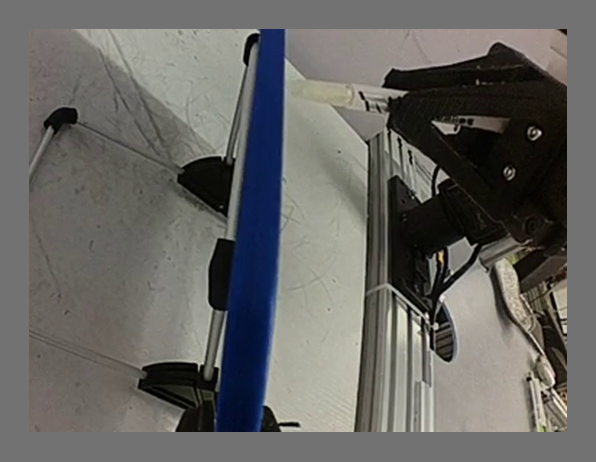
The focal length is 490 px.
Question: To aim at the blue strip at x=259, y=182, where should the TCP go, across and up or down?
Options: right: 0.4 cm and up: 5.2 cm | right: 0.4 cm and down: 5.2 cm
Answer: right: 0.4 cm and up: 5.2 cm

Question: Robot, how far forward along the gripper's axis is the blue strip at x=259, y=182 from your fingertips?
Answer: 0.7 cm

